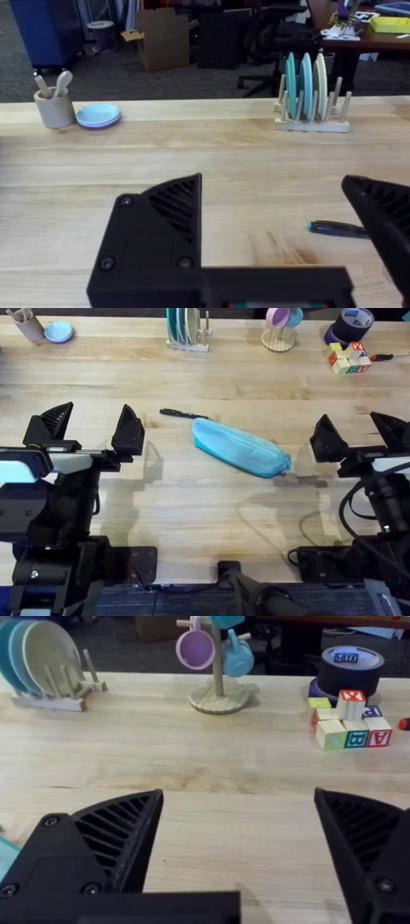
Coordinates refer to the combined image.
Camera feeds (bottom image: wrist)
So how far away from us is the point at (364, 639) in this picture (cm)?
294.9 centimeters
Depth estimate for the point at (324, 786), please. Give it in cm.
39.9 centimeters
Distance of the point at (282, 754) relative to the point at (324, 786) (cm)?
7.6 centimeters
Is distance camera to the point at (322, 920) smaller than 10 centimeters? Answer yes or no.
no
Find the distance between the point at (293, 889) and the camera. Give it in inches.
12.0 inches
